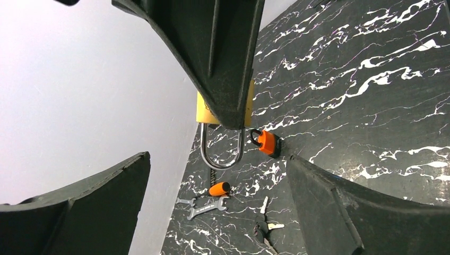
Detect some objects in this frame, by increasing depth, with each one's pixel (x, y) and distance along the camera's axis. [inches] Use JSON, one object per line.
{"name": "orange padlock", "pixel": [268, 143], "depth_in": 17.1}
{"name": "orange screwdriver", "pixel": [221, 188], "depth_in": 20.3}
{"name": "metal wrench", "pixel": [218, 204], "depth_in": 20.9}

